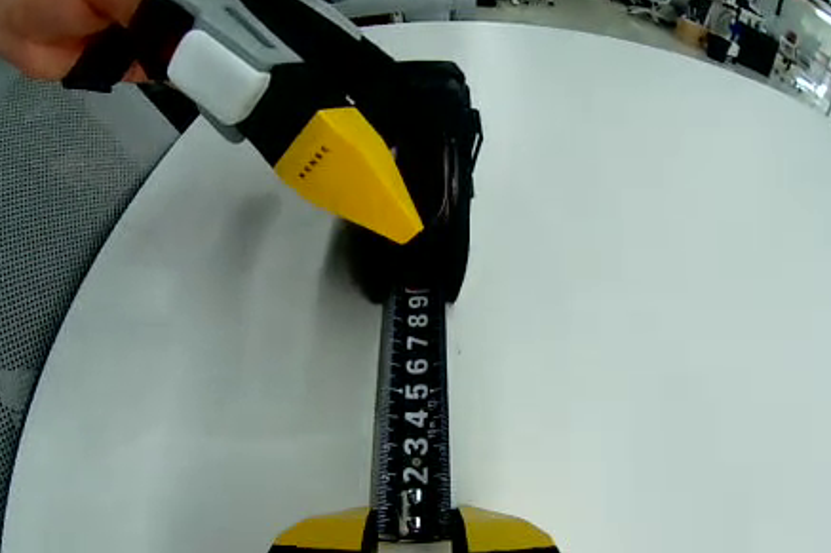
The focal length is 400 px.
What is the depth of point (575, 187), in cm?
21.4
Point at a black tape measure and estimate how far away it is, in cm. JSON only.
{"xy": [411, 405], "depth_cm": 12.8}
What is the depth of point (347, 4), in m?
0.762
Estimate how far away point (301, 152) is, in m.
0.110
